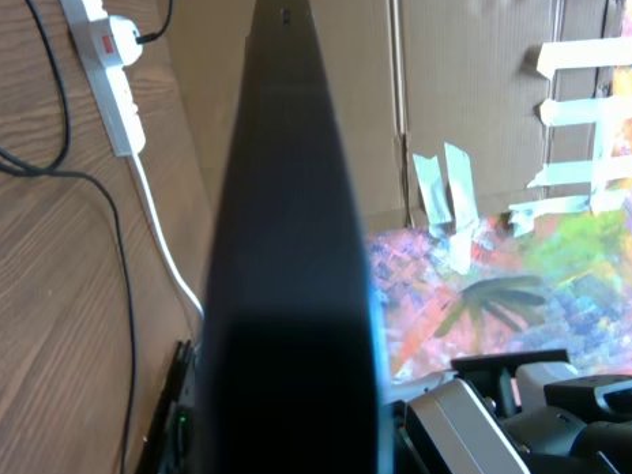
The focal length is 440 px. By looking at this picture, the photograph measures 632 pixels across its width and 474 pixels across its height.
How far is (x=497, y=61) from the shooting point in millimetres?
908

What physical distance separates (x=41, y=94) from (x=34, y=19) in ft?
0.245

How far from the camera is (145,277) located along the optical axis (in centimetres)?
55.5

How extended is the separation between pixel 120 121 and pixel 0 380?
0.321 meters

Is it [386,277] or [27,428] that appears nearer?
[27,428]

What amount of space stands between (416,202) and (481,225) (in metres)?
0.173

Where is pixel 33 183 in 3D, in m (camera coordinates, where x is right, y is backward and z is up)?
(-0.237, -0.352, 0.045)

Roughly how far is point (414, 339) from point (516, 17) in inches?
30.57

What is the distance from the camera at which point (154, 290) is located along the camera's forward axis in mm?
580

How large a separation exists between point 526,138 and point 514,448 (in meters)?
0.951

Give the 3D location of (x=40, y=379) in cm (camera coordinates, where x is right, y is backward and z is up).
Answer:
(-21.2, -32.3, -11.0)

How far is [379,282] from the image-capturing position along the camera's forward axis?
3.650 feet

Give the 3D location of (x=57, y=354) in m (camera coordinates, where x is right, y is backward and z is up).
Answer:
(-0.215, -0.351, -0.098)

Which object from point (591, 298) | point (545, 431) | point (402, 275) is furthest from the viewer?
point (591, 298)

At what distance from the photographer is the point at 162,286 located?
611 millimetres

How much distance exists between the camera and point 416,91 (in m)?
0.919

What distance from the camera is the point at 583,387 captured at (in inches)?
11.03

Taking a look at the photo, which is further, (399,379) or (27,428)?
(399,379)

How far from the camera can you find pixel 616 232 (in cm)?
110.3

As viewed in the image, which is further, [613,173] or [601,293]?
[601,293]

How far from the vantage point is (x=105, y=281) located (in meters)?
0.451

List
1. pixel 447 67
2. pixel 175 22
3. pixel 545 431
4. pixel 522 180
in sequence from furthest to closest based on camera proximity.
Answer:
pixel 522 180, pixel 447 67, pixel 175 22, pixel 545 431

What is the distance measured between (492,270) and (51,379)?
1.014 m
